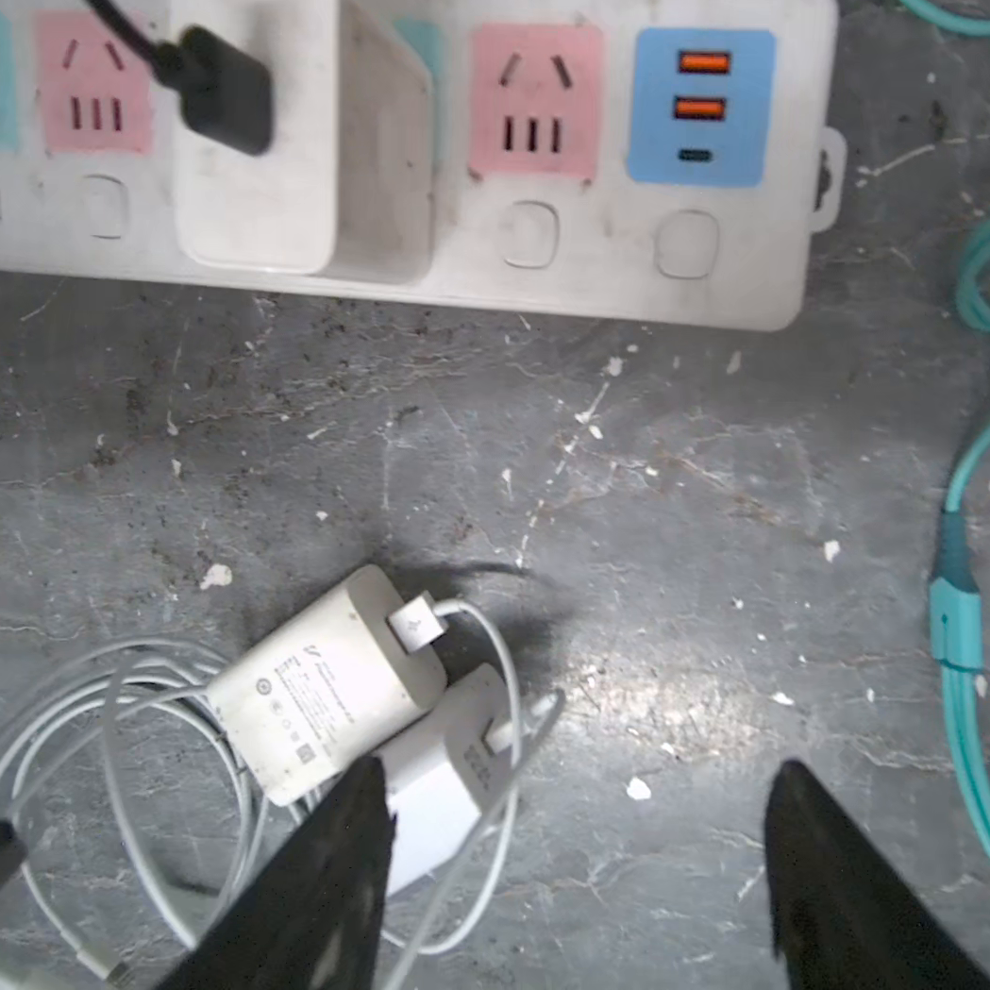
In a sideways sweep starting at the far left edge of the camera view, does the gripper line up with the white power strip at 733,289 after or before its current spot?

After

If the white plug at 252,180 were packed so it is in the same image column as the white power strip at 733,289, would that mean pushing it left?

No

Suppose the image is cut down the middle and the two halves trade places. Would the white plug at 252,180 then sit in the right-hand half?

Yes

